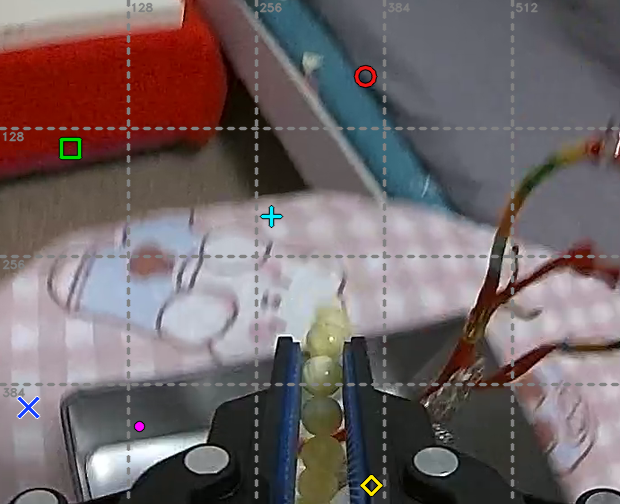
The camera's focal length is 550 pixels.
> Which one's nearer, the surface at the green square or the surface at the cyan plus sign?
The surface at the cyan plus sign, it seems.
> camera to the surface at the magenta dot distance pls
It's roughly 16 centimeters from the lens.
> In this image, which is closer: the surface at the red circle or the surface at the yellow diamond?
Should be the surface at the yellow diamond.
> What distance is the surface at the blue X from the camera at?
Approximately 19 centimeters.
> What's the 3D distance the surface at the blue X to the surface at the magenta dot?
Around 7 centimeters.
